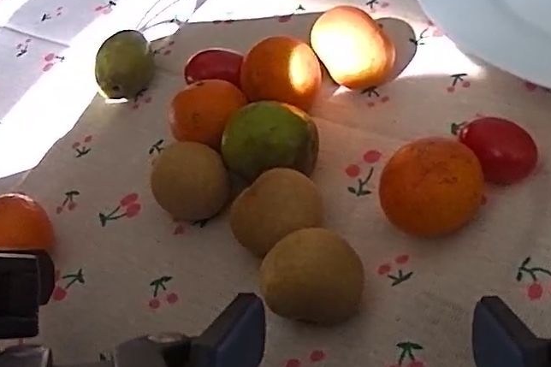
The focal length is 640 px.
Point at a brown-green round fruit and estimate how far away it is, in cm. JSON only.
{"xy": [311, 272], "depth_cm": 17.3}
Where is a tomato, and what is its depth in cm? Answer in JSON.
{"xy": [500, 145], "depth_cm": 19.8}
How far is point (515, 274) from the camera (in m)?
0.181
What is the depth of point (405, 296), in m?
0.184
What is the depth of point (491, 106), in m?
0.230
